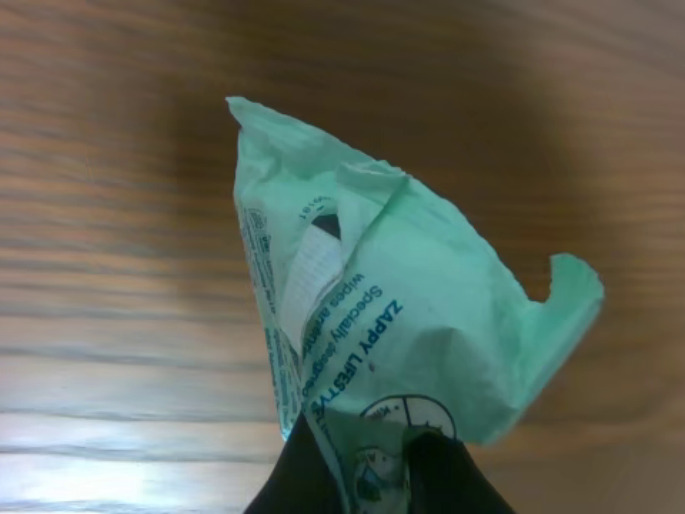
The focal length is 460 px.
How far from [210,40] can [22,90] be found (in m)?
0.058

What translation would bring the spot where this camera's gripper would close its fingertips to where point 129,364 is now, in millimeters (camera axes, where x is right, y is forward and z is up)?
(-72, 58, -1)

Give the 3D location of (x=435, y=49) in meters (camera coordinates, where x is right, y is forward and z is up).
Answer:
(0.038, 0.185, 0.084)

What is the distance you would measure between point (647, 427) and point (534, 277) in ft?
0.376

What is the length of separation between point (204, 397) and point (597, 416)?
0.620ft

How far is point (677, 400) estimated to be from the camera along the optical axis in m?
0.247

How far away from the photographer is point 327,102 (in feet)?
0.561

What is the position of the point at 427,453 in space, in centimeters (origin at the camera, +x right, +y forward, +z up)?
(1.2, 6.5, -2.8)

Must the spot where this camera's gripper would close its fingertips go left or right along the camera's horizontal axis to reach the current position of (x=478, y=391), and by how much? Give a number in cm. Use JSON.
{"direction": "right", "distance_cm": 2.1}

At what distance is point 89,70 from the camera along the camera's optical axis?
0.144 m

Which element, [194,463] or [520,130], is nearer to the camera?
[194,463]

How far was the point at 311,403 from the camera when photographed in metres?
0.076

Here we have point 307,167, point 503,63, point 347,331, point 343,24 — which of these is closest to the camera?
point 347,331

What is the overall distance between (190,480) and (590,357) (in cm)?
18.7

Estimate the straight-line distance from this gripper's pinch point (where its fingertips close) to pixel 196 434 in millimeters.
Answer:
90

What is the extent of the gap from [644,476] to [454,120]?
21.5 centimetres

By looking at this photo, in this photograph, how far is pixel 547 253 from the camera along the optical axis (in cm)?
21.0

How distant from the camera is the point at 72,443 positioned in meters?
0.149

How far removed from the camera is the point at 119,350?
0.152 m

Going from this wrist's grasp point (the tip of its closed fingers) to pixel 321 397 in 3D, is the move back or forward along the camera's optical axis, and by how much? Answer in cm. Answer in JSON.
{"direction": "back", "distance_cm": 1.9}

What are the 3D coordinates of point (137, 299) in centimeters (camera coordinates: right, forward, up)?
(-6.7, 15.3, -1.4)

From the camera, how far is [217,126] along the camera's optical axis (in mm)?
158

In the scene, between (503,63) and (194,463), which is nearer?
(194,463)

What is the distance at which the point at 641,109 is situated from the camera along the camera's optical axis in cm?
22.5

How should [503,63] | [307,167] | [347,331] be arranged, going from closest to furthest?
[347,331], [307,167], [503,63]

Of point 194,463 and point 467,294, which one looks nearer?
point 467,294

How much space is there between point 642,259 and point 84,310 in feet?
0.820
